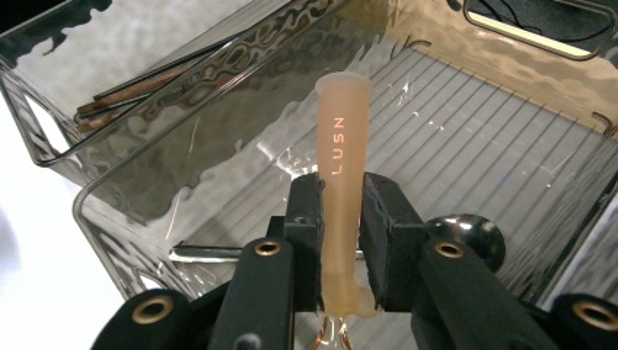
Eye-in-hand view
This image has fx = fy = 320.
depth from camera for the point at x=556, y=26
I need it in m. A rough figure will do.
0.19 m
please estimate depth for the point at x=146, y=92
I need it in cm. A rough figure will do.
28 cm
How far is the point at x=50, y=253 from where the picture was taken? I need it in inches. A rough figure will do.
8 in
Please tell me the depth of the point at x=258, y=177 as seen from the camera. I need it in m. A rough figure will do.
0.22 m
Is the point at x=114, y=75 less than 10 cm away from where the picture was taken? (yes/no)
no
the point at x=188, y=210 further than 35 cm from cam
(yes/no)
no
